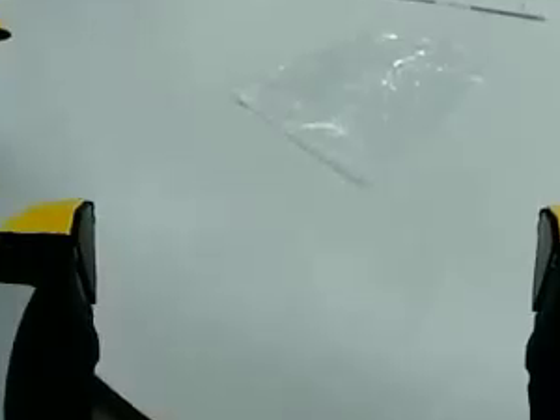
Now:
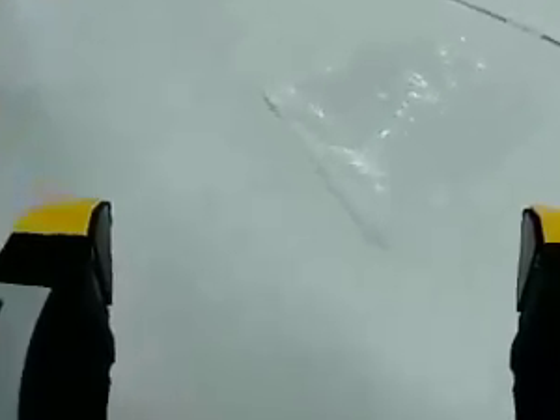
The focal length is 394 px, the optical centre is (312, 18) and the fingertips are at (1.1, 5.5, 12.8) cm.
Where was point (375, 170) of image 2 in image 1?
[352, 134]
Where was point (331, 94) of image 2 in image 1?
[296, 85]
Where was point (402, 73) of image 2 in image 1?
[357, 59]
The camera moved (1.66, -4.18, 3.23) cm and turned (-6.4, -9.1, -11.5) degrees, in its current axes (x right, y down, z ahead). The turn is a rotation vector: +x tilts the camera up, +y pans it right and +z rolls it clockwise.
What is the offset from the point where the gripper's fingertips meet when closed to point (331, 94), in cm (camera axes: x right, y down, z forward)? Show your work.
Match in image 1: (296, 85)
Lens distortion: small
Corrected for the turn = (296, 85) rotated by (6.4, 9.1, 11.5) degrees = (350, 43)
Shift in y = 43 - 94 = -51 px
Pixels from centre = 43 - 18 = 25 px
Depth = (focal length * move down - pixels from centre * move ahead) / shift = (394 * (-4.18) - 25 * 3.23) / (-51) = (-1646.92 - 80.75) / (-51) = -1727.67 / (-51) = 33.9 cm
Right of the camera = (x - centre x) * depth / focal length = (331 - 312) * 33.9 / 394 = 1.6 cm
Down from the camera = (y - centre y) * depth / focal length = (94 - 18) * 33.9 / 394 = 6.5 cm
Offset = (right, down, depth) - fingertips = (1.6, 6.5, 33.9) - (1.1, 5.5, 12.8) = (0.5, 1.0, 21.1) cm
Between the fingers? no
